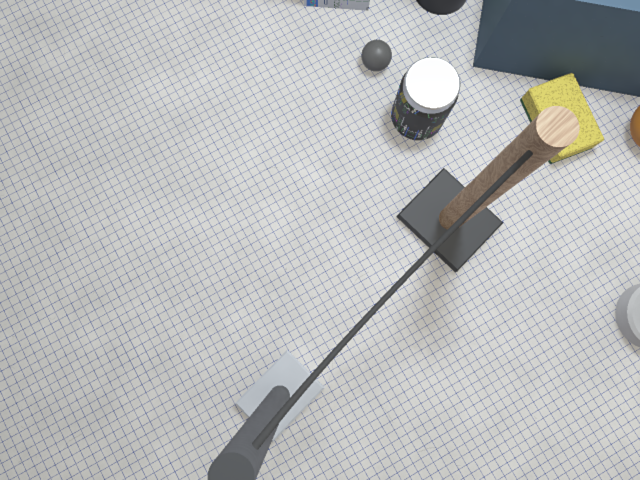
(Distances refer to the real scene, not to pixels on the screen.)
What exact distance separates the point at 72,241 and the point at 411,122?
0.443 m

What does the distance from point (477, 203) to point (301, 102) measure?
366mm

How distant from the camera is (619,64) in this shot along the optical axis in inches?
26.75

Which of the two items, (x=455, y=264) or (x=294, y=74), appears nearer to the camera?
(x=455, y=264)

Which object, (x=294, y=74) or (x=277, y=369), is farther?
(x=294, y=74)

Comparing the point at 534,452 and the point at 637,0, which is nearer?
the point at 637,0

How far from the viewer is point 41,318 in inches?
27.30

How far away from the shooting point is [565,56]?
0.685 meters

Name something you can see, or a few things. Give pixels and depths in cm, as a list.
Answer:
- ball (376, 55): 71.2 cm

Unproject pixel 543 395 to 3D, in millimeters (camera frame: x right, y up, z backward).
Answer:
(269, -187, -682)

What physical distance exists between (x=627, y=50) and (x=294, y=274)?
46.6 cm

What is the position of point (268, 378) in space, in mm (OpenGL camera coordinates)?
(-61, -163, -669)

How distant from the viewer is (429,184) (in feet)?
2.323

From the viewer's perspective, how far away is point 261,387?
66.7cm

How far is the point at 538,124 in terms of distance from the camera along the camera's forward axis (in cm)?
39.0

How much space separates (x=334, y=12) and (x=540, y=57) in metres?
0.272

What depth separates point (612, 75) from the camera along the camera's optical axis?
0.706 m

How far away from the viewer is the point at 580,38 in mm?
643
